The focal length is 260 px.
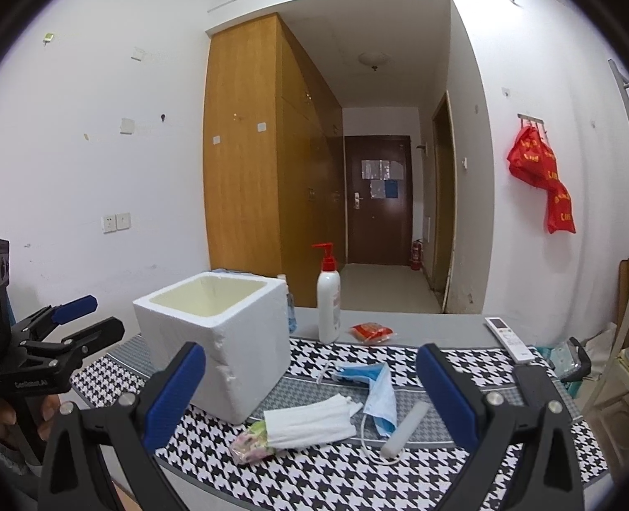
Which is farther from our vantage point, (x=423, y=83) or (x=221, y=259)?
(x=423, y=83)

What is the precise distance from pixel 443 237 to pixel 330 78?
7.674ft

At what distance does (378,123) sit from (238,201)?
3.00m

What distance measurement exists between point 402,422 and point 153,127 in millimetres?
1711

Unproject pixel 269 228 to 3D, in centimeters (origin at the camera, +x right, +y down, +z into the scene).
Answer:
(-28.5, -17.4, 161.4)

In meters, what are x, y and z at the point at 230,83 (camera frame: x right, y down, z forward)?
(-0.597, -1.258, 1.459)

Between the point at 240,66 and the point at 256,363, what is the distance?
75.84 inches

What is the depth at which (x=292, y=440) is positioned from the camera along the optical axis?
0.764ft

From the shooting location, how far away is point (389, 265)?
155.05 inches

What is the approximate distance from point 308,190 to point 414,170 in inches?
88.41

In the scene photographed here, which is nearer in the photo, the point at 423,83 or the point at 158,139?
the point at 158,139

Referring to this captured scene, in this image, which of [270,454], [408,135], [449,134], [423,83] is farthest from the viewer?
[408,135]

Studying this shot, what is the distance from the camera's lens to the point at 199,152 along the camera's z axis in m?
1.59

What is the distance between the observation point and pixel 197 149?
1.57 m

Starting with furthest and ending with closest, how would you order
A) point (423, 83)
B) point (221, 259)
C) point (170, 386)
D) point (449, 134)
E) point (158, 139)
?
1. point (423, 83)
2. point (449, 134)
3. point (221, 259)
4. point (158, 139)
5. point (170, 386)

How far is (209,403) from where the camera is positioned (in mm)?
282

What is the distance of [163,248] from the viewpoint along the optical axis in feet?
4.43

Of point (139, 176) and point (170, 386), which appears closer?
point (170, 386)

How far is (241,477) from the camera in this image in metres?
0.20

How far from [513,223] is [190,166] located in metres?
2.04

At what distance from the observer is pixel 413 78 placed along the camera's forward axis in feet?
7.67

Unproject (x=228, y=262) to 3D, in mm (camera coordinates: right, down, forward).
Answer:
(-616, 49, 1762)

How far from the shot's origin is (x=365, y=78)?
2.54 meters
